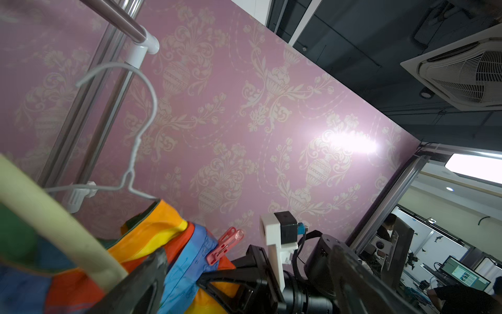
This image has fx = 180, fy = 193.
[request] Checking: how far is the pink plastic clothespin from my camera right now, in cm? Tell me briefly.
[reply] Depth: 24.7 cm.
